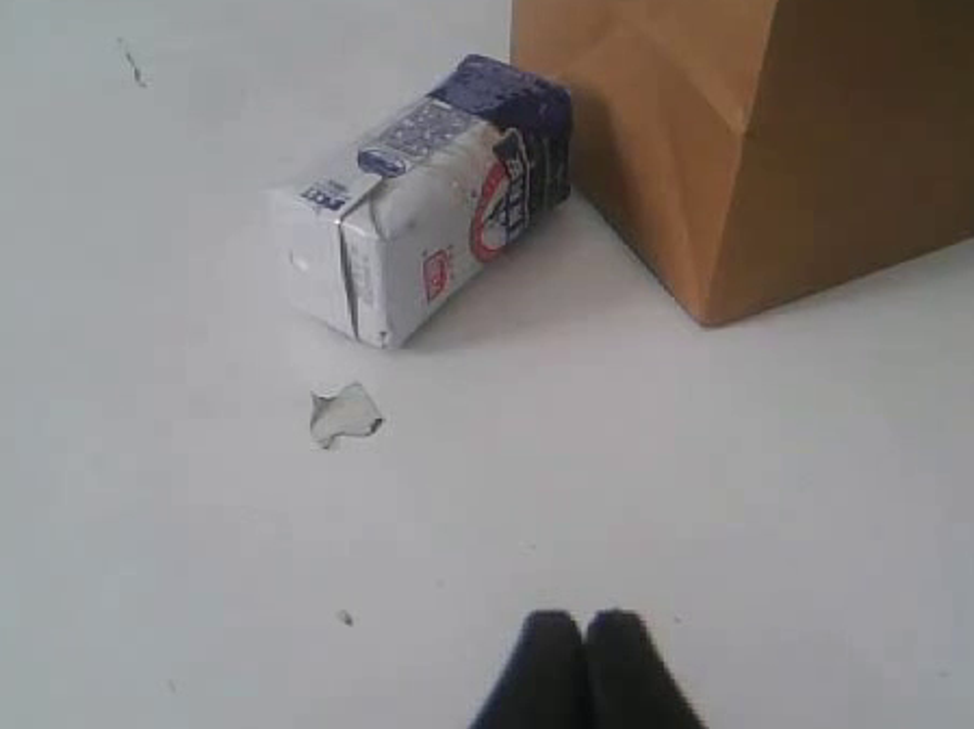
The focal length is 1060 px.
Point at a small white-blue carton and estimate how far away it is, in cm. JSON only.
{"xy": [419, 228], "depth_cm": 30.6}
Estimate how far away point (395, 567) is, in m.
0.273
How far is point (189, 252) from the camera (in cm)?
35.7
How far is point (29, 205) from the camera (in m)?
0.369
